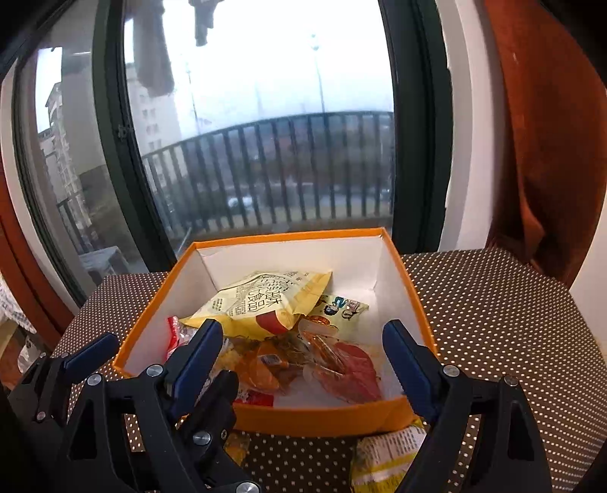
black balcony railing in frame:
Yes
